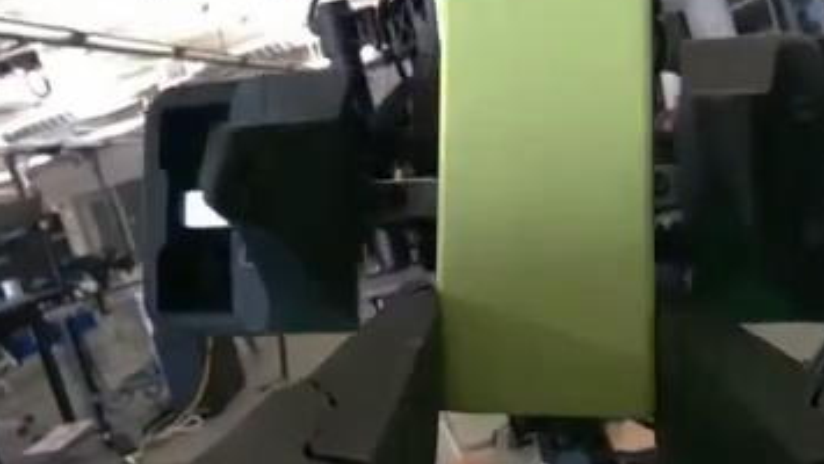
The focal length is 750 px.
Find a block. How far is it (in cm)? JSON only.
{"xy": [544, 179], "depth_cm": 9.5}
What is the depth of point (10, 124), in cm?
497.5
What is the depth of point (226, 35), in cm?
514.1
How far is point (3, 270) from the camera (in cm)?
386.0
